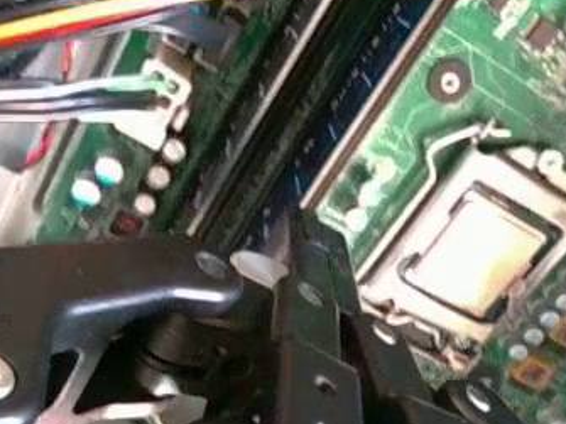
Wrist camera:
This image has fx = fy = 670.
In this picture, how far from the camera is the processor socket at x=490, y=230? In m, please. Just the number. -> 0.199
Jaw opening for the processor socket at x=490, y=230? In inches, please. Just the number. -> 2.3
